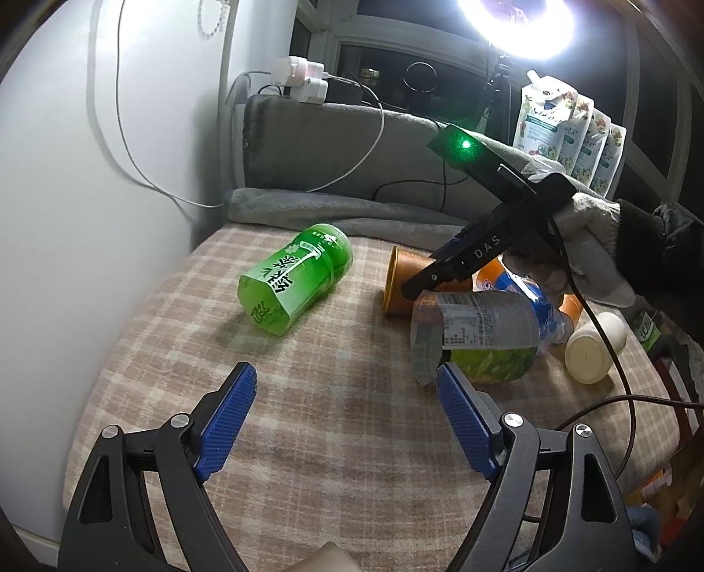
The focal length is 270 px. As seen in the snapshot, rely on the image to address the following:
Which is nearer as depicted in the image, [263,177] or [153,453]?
[153,453]

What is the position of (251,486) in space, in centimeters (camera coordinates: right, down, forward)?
(-6.1, 12.2, 13.2)

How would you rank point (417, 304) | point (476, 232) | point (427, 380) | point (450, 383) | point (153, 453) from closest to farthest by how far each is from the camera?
point (153, 453) < point (450, 383) < point (476, 232) < point (427, 380) < point (417, 304)

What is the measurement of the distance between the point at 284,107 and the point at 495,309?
39.4 cm

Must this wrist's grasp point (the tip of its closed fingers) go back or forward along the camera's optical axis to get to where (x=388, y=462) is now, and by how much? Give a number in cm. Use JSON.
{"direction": "forward", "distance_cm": 2.9}

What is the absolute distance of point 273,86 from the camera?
448 millimetres

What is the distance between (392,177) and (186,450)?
415 millimetres

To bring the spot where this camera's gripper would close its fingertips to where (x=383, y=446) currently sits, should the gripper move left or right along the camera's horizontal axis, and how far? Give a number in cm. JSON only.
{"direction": "right", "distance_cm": 2.6}

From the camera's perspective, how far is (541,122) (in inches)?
14.57

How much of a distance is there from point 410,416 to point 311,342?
0.348ft

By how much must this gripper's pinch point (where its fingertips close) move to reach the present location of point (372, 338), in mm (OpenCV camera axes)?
(24, 7, 121)

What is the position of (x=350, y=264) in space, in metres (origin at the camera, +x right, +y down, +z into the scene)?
(0.003, -0.030, 0.283)

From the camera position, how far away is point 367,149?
0.367 meters

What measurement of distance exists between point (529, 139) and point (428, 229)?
348 millimetres

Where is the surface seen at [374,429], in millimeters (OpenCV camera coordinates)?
(20, 99, 179)

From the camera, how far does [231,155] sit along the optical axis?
0.386 meters

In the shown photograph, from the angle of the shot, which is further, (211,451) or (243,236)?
(243,236)

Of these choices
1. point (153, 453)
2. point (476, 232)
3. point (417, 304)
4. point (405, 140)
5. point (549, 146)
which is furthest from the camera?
point (549, 146)

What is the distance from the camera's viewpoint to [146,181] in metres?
0.245

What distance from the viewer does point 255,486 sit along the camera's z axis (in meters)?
0.132

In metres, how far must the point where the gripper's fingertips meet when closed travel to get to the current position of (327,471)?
0.085

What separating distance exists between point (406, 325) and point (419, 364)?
6.0 centimetres

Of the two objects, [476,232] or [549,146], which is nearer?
[476,232]

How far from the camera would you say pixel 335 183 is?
408mm

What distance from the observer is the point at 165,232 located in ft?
1.029

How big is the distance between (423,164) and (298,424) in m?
0.378

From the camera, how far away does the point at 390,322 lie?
27.2 centimetres
